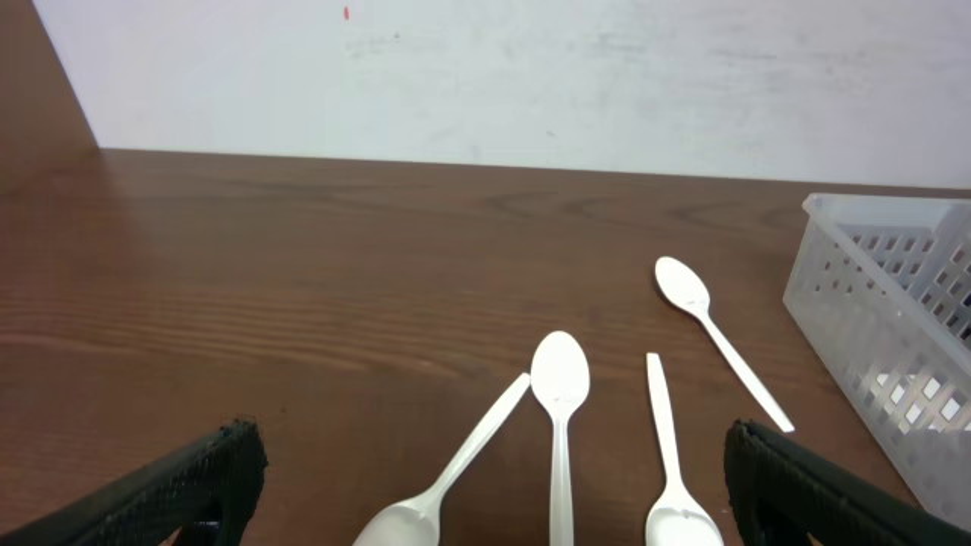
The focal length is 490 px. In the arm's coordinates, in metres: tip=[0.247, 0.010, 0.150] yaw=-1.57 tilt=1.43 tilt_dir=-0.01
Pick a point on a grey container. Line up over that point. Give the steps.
Grey container: at (877, 290)
Going straight down, the gripper lands: below the image
Gap right in the image ≈ 0.225 m
Gap up in the image ≈ 0.165 m
Image right, in the arm's axes = (cos(yaw), sin(yaw)) = (cos(-1.57), sin(-1.57)) = (0.001, -1.000)
Image up, in the arm's axes = (-sin(yaw), cos(yaw)) = (1.000, 0.001)
Move = gap right × image right + gap up × image up = 0.225 × (0.001, -1.000) + 0.165 × (1.000, 0.001) = (0.165, -0.225) m
New position = tip + move = (0.247, 0.010) + (0.165, -0.225) = (0.412, -0.215) m
Distance to move = √(0.165² + (-0.225)²) = 0.279 m
Lined up before the move (within 0.02 m)? 0.279 ≥ 0.02, so no
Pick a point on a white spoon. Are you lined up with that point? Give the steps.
White spoon: at (562, 372)
Going straight down, the gripper lands: below the image
Gap right in the image ≈ 0.053 m
Gap up in the image ≈ 0.169 m
Image right, in the arm's axes = (cos(yaw), sin(yaw)) = (cos(-1.57), sin(-1.57)) = (0.001, -1.000)
Image up, in the arm's axes = (-sin(yaw), cos(yaw)) = (1.000, 0.001)
Move = gap right × image right + gap up × image up = 0.053 × (0.001, -1.000) + 0.169 × (1.000, 0.001) = (0.169, -0.053) m
New position = tip + move = (0.247, 0.010) + (0.169, -0.053) = (0.416, -0.043) m
Distance to move = √(0.169² + (-0.053)²) = 0.177 m
Lined up (within 0.02 m)? 0.177 ≥ 0.02, so no
